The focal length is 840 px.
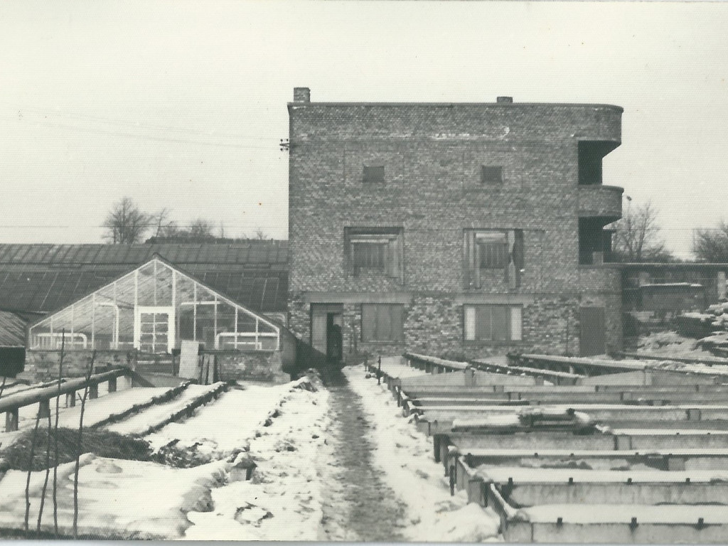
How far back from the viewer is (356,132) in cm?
3025

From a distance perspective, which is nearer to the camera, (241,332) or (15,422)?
(15,422)

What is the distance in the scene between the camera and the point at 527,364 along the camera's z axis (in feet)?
92.7

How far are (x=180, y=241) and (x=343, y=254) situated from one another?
83.4ft

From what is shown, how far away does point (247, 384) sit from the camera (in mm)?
22000

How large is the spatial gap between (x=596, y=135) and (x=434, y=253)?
7262 millimetres

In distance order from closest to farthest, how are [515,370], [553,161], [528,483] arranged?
[528,483] < [515,370] < [553,161]

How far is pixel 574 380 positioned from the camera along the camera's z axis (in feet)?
56.2

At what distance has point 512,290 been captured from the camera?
3067 centimetres

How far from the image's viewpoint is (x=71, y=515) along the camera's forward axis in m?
7.12

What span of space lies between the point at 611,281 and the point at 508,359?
196 inches

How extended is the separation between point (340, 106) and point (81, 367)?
13.3 m

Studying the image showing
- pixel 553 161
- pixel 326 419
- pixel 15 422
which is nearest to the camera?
pixel 15 422

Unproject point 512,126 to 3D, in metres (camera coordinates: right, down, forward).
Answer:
(5.40, -5.33, 30.30)

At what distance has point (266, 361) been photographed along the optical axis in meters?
23.2

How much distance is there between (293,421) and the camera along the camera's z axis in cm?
1338

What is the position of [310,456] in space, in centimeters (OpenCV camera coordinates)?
(-65, 222, 1015)

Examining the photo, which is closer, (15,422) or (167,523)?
(167,523)

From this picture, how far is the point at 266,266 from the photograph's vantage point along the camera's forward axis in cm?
3734

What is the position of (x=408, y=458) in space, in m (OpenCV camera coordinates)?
(0.51, 2.14, 9.66)

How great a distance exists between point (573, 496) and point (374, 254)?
23.9 m

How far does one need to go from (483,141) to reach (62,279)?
1766 centimetres

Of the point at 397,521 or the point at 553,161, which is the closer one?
the point at 397,521
